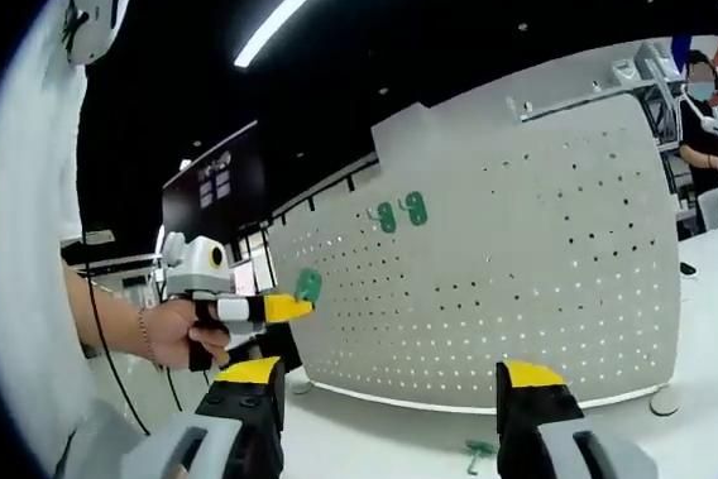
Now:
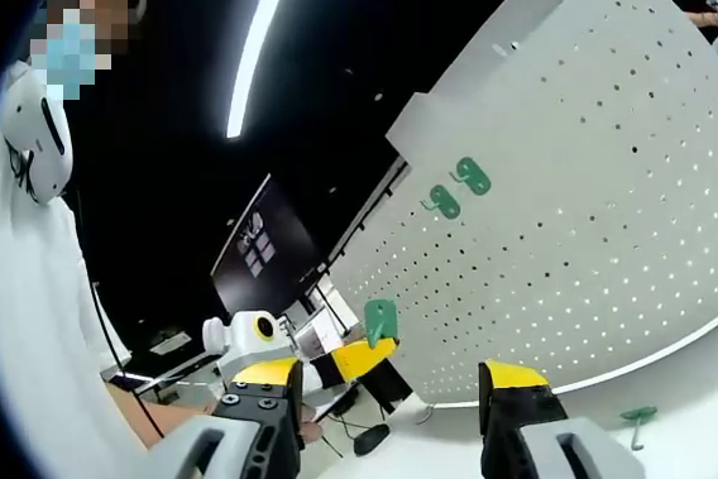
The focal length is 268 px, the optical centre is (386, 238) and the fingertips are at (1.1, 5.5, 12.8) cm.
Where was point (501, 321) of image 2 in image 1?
[393, 330]
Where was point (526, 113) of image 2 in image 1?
[480, 181]
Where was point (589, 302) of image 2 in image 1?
[483, 342]
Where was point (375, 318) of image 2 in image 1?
[305, 283]
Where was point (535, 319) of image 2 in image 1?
[420, 339]
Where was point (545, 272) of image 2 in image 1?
[456, 303]
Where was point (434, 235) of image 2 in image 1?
[367, 240]
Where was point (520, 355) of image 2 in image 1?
[399, 364]
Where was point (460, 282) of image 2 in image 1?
[373, 285]
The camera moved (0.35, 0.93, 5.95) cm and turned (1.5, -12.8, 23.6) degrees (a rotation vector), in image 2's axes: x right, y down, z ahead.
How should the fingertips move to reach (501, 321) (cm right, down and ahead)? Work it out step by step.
Match in image 1: (393, 330)
Lens distortion: too large to triangulate
Depth by eye ≈ 31.4 cm
Right of the camera ≈ 14.9 cm
Down from the camera ≈ 10.9 cm
From the fingertips = (right, down, depth) − fingertips = (14.9, 10.9, 31.4) − (1.1, 5.5, 12.8) = (13.8, 5.4, 18.6) cm
Would the fingertips close on that exact spot? no
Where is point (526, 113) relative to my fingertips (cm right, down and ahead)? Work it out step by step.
Match in image 1: (480, 181)
Lens distortion: too large to triangulate
Depth by eye ≈ 21.1 cm
Right of the camera ≈ 13.4 cm
Down from the camera ≈ -12.0 cm
From the fingertips = (right, down, depth) − fingertips = (13.4, -12.0, 21.1) − (1.1, 5.5, 12.8) = (12.3, -17.5, 8.3) cm
Would the fingertips close on that exact spot? no
